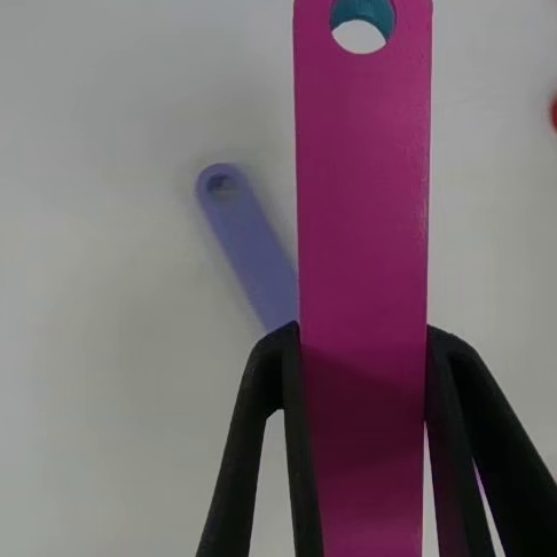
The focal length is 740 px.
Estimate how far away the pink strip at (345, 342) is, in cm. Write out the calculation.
Real size ≈ 2.0 cm
Edges: (300, 342), (426, 344)
Size in pixels = √((426 - 300)² + (344 - 342)²) = 126 px
Depth = focal length · real size / size in pixels = 740 · 2.0 / 126 = 11.7 cm
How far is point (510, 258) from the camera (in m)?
0.26
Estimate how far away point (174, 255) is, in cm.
24.8
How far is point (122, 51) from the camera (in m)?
0.25
